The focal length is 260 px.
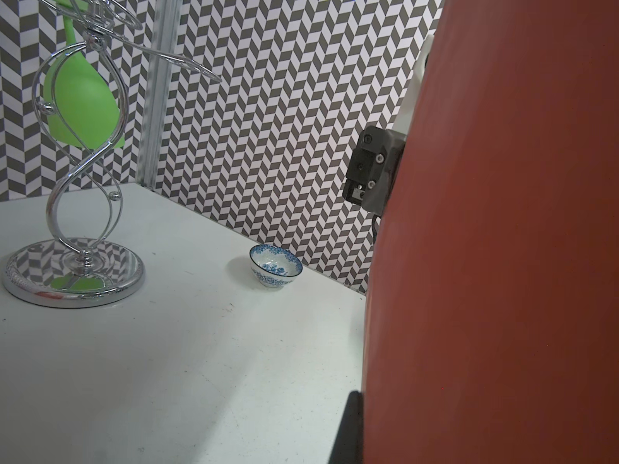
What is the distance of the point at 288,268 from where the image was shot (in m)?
0.639

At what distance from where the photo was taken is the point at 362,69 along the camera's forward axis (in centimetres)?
64.3

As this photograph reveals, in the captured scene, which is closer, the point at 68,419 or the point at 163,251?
the point at 68,419

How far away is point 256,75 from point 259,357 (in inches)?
24.49

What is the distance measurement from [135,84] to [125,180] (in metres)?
0.225

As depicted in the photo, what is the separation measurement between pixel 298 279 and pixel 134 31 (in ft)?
2.051

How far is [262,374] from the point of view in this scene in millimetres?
404

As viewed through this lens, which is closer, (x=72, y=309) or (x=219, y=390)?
(x=219, y=390)

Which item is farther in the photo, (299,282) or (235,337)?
(299,282)

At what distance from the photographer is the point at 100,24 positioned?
0.344 meters

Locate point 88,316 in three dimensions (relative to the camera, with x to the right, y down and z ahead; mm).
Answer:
(-297, 111, 405)

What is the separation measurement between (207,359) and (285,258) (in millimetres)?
283

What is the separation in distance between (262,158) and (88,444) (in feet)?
2.036

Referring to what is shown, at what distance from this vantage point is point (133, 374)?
35.4 cm

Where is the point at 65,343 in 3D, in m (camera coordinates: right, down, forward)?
(-0.294, 0.130, 0.366)

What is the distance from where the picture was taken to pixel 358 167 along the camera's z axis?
0.238m

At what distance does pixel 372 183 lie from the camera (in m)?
0.220

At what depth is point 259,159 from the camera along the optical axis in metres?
0.766

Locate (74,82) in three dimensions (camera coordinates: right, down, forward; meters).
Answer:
(-0.307, -0.185, 0.422)

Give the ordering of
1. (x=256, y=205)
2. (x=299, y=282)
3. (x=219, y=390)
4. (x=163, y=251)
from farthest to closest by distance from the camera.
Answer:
(x=256, y=205)
(x=299, y=282)
(x=163, y=251)
(x=219, y=390)

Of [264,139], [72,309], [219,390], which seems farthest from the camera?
[264,139]

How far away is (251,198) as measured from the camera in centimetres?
80.5

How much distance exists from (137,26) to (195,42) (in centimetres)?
22.3
